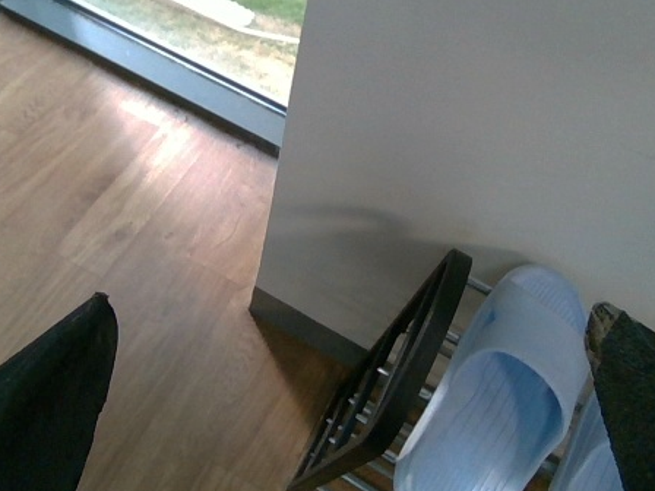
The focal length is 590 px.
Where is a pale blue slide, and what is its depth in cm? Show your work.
Position in the image: (499, 411)
Edge pixels: (442, 378), (559, 442)
Size in the image = sqrt((559 - 442)**2 + (442 - 378)**2) = 133 px
Real size ~ 9.3 cm
Depth = focal length * real size / size in the image = 590 * 9.3 / 133 = 41.3 cm
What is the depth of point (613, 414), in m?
0.090
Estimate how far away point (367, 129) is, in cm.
49.8
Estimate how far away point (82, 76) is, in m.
1.220
